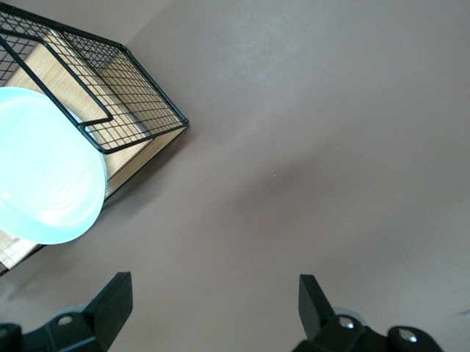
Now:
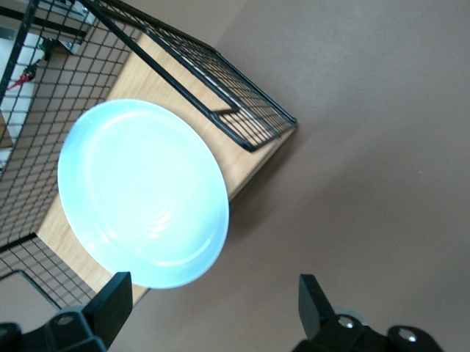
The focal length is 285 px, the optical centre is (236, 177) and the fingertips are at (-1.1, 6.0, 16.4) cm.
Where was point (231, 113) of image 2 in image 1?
[104, 122]
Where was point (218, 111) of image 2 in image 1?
[88, 122]
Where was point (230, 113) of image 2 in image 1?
[102, 122]
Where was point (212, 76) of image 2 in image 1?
[103, 83]
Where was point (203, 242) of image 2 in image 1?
[86, 209]
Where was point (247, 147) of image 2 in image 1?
[102, 151]
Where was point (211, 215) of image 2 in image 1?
[93, 191]
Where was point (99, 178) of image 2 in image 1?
out of view
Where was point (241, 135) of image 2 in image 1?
[101, 141]
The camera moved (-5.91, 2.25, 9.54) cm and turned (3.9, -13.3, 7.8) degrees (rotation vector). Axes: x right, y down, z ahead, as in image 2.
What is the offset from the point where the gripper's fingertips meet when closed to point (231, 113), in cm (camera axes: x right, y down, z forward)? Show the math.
Match in image 1: (104, 122)
Lens distortion: small
Without the rotation = (104, 122) rotated by (-3.9, 13.3, -7.8) degrees = (174, 158)
Parallax in x = 174 - 231 = -57 px
Pixels from centre = 174 - 236 = -62 px
Depth = (focal length * move right - pixels from centre * move ahead) / parallax = (285 * (-5.91) - (-62) * 9.54) / (-57) = (-1684.35 - (-591.48)) / (-57) = -1092.87 / (-57) = 19.2 cm
Right of the camera = (x - centre x) * depth / focal length = (231 - 236) * 19.2 / 285 = -0.3 cm
Down from the camera = (y - centre y) * depth / focal length = (113 - 177) * 19.2 / 285 = -4.3 cm
From the fingertips = (right, down, depth) - fingertips = (-0.3, -4.3, 19.2) - (-1.1, 6.0, 16.4) = (0.8, -10.3, 2.8) cm
Between the fingers? no
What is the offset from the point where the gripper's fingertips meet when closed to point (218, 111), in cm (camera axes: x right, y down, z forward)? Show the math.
Match in image 1: (88, 122)
Lens distortion: small
Without the rotation = (88, 122) rotated by (-3.9, 13.3, -7.8) degrees = (161, 160)
Parallax in x = 161 - 218 = -57 px
Pixels from centre = 161 - 236 = -75 px
Depth = (focal length * move right - pixels from centre * move ahead) / parallax = (285 * (-5.91) - (-75) * 9.54) / (-57) = (-1684.35 - (-715.5)) / (-57) = -968.85 / (-57) = 17.0 cm
Right of the camera = (x - centre x) * depth / focal length = (218 - 236) * 17.0 / 285 = -1.1 cm
Down from the camera = (y - centre y) * depth / focal length = (111 - 177) * 17.0 / 285 = -3.9 cm
From the fingertips = (right, down, depth) - fingertips = (-1.1, -3.9, 17.0) - (-1.1, 6.0, 16.4) = (0.0, -9.9, 0.6) cm
Between the fingers? no
